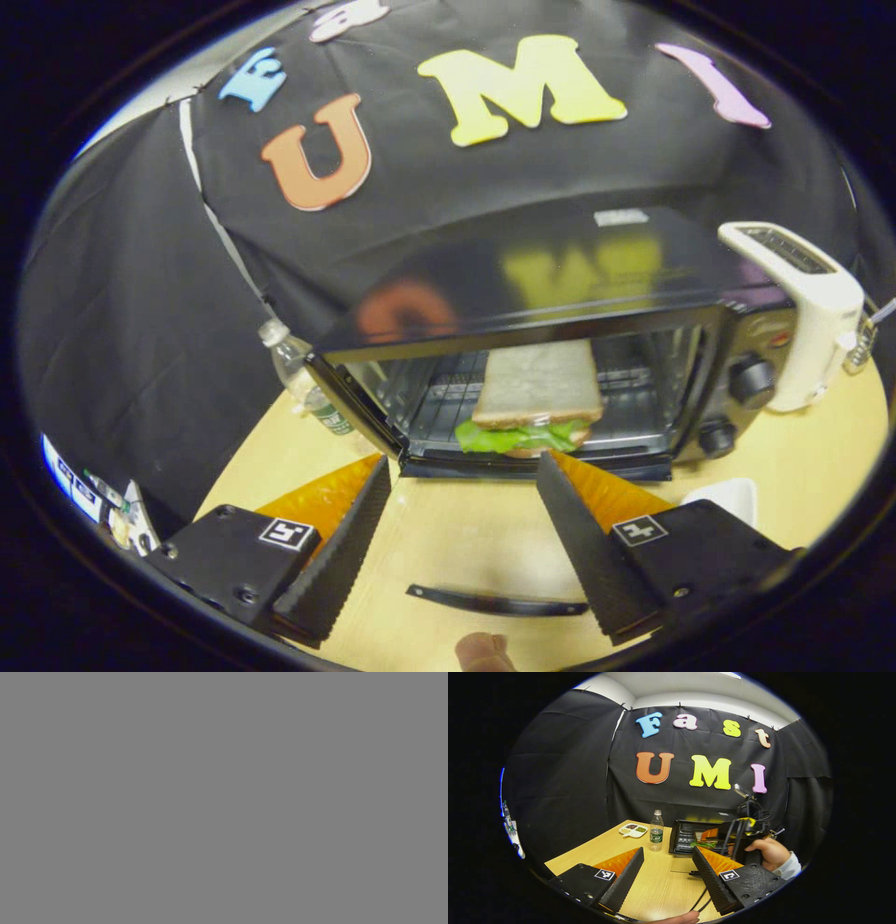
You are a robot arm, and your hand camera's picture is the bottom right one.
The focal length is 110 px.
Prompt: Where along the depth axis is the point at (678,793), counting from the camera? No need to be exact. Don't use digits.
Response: Eighty-four centimetres.

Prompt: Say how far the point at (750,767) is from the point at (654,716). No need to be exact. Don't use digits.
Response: One hundred three centimetres.

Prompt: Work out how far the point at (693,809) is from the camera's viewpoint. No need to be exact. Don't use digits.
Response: Eighty-four centimetres.

